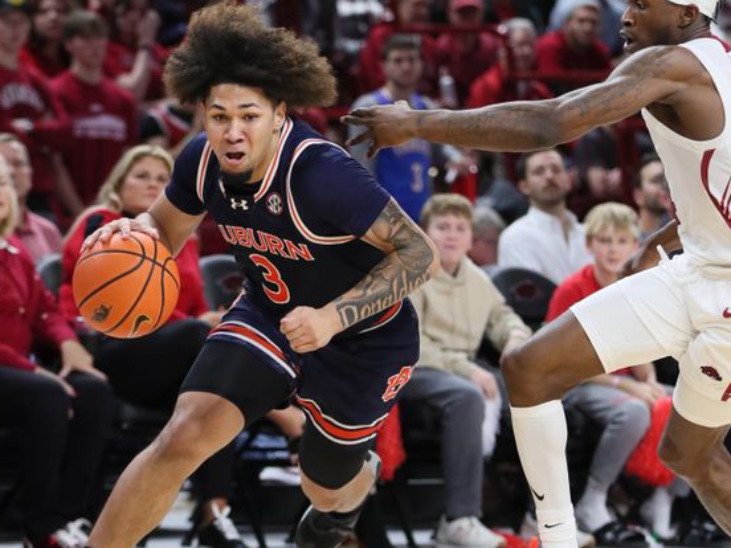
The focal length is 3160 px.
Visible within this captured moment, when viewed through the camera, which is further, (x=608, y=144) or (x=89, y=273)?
(x=608, y=144)

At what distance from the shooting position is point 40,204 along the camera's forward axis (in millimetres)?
18326

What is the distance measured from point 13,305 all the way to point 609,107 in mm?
6143

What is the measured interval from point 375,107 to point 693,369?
57.5 inches

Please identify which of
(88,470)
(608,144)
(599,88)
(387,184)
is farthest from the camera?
(608,144)

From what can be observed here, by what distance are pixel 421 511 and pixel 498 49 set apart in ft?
26.1

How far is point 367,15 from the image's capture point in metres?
23.5

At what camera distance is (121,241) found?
8.78 meters

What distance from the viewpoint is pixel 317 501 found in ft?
33.5

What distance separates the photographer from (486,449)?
15091 millimetres

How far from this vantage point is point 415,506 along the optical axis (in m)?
16.0

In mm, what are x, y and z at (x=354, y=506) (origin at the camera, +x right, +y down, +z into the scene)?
(-37, 767, 10413)

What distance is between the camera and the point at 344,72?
22.8m

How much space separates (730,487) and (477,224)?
8659 mm

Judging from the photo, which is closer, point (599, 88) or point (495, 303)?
point (599, 88)

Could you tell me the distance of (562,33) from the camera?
74.8 ft

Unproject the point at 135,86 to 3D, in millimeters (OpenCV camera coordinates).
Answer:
(-1500, -1224, 20615)

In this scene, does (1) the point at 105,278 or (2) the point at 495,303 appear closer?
(1) the point at 105,278

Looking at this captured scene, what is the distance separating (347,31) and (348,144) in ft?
50.3

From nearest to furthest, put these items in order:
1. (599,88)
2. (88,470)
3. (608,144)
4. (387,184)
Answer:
(599,88) < (88,470) < (387,184) < (608,144)

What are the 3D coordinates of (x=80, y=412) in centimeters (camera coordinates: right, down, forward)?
(-124, 60, 1366)

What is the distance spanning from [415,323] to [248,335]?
832 millimetres

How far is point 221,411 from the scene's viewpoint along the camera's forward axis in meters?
8.68
